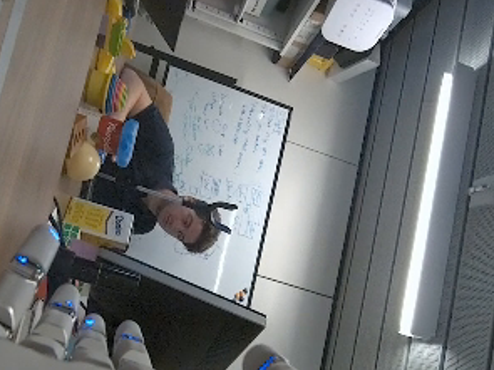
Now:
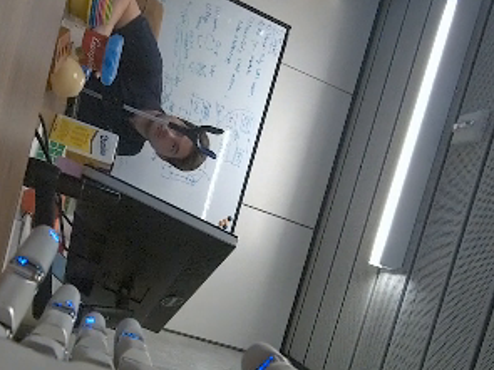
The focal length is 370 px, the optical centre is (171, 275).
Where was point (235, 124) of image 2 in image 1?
[245, 198]
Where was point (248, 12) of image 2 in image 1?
[251, 97]
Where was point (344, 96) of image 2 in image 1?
[350, 167]
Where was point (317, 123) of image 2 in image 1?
[326, 193]
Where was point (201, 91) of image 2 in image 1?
[211, 169]
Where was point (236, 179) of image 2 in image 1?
[250, 251]
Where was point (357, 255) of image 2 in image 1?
[383, 324]
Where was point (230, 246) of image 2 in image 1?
[256, 326]
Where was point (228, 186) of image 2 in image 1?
[242, 258]
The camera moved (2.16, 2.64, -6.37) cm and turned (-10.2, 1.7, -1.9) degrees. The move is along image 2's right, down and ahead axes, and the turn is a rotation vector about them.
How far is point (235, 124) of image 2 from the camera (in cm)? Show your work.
Same point in image 1: (245, 198)
Lens distortion: small, but non-square pixels can throw off triangulation
Depth by eye ≈ 207.2 cm
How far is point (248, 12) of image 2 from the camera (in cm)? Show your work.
Same point in image 1: (251, 97)
Lens distortion: small, but non-square pixels can throw off triangulation
Depth by eye ≈ 199.1 cm
